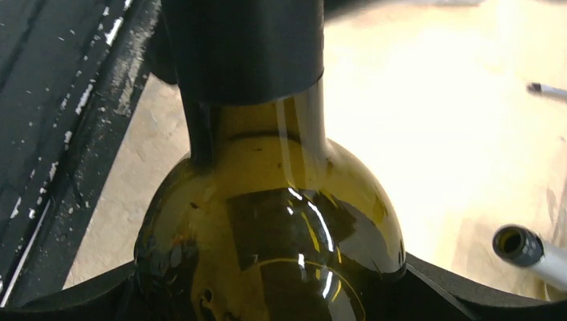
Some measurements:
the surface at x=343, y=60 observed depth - 0.263 m
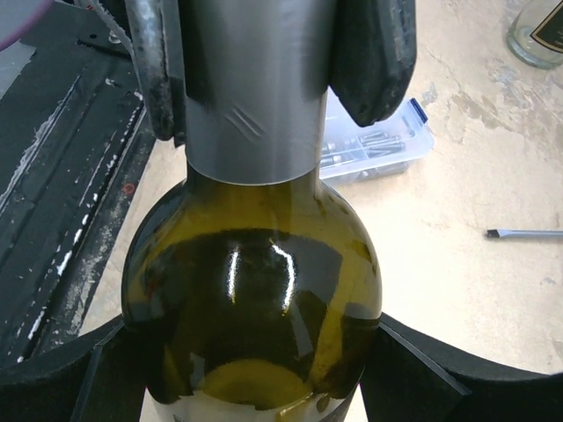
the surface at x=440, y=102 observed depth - 0.430 m
